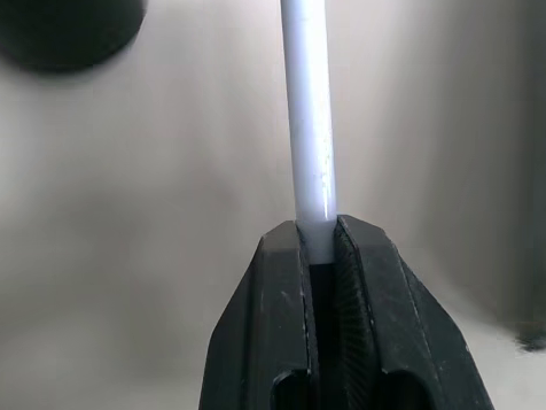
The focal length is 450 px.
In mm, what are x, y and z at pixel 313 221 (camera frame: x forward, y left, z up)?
(91, -8, -3)

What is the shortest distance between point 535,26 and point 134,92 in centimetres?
13.6

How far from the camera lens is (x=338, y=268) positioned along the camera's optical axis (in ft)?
0.28

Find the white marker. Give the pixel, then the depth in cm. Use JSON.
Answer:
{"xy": [305, 78], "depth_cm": 8.9}

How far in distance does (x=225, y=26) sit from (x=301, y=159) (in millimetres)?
83

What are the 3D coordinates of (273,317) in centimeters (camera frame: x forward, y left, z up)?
(6.5, 0.0, -1.6)

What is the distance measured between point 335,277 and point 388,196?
0.195 feet

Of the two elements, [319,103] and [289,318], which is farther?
[319,103]

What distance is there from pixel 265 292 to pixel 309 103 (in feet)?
0.13

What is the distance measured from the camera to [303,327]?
0.207 feet

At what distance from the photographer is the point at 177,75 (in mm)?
150

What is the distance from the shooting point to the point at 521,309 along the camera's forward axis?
132 mm

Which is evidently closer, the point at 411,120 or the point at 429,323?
the point at 429,323

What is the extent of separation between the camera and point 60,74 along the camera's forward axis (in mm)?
151

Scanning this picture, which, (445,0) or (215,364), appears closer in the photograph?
(215,364)

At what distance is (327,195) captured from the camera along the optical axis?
9.1 centimetres

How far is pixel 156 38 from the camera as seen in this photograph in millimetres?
154

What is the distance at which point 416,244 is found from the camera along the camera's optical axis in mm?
136
